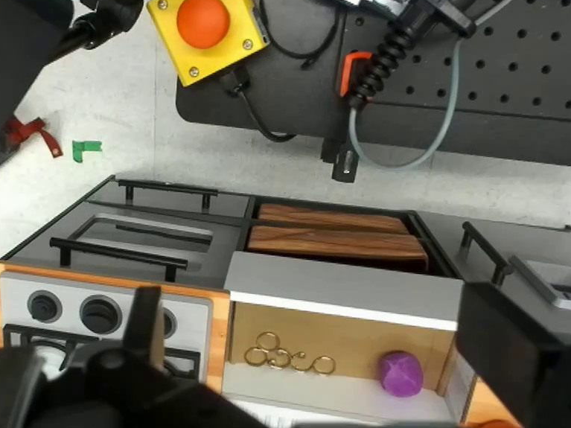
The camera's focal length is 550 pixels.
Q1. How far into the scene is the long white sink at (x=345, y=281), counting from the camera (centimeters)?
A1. 79.8 cm

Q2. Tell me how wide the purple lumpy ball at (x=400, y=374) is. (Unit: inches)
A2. 2.4 in

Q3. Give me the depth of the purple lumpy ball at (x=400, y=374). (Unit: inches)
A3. 31.0 in

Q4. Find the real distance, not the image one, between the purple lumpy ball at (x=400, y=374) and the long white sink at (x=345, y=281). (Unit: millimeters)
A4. 154 mm

